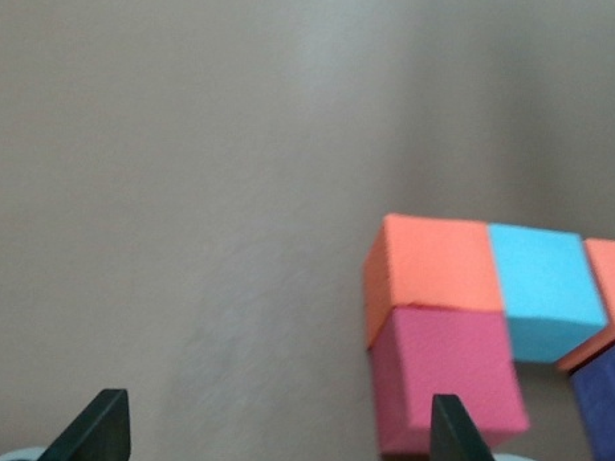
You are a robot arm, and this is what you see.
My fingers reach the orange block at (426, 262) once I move 7.2 centimetres to the right, 3.1 centimetres up and 12.3 centimetres forward.
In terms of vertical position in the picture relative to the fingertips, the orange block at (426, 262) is further up.
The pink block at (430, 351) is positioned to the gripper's right.
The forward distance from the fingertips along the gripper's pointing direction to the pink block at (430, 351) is 9.0 centimetres.
